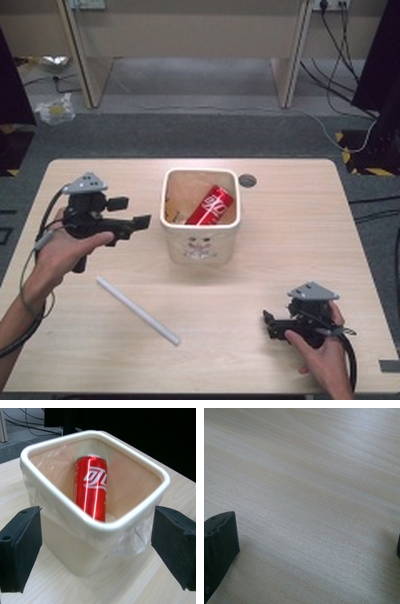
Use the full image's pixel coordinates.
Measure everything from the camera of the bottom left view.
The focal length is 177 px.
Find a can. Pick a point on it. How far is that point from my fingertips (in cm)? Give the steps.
Where the fingertips would meet: pixel (100, 516), depth ≈ 11.2 cm
Can: pixel (91, 491), depth ≈ 27.4 cm
Forward = object depth − fingertip depth = 27.4 − 11.2 = 16.2 cm
Right of the fingertips ≈ 0.3 cm
Down from the fingertips ≈ -2.8 cm
Distance = √(forward² + right² + down²) = √(16.2² + 0.3² + (-2.8)²) = 16.4 cm
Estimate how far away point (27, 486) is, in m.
0.226
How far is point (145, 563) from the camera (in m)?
0.316
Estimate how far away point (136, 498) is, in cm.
30.1
